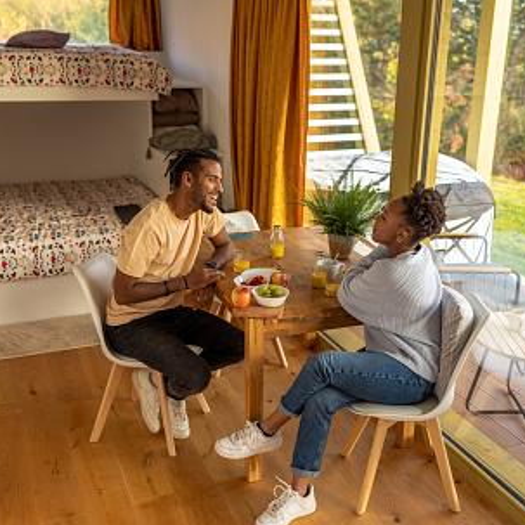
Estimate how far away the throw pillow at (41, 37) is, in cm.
412.1
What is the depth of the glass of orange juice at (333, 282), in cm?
236.7
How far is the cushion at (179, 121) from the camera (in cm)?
454.7
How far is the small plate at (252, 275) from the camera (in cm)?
238.9
